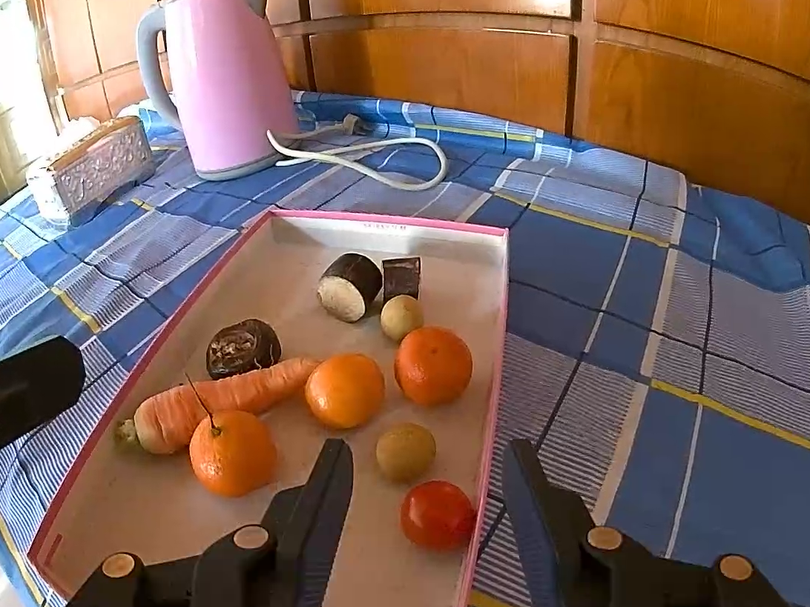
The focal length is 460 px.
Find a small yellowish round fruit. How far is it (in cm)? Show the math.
Pixel: (405, 451)
Opposite edges: (376, 459), (436, 444)
Size in pixels = sqrt((436 - 376)**2 + (459 - 444)**2) = 62 px
Actual size ~ 2.7 cm
Depth = focal length * actual size / size in pixels = 460 * 2.7 / 62 = 20.0 cm
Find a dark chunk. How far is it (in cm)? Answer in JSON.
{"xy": [401, 277], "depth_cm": 27.4}
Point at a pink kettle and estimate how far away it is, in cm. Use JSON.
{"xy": [229, 79], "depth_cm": 41.5}
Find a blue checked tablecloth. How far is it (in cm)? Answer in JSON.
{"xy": [733, 368], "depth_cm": 24.7}
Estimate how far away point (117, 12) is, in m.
0.649
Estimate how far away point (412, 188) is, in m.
0.411
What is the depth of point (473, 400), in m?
0.233
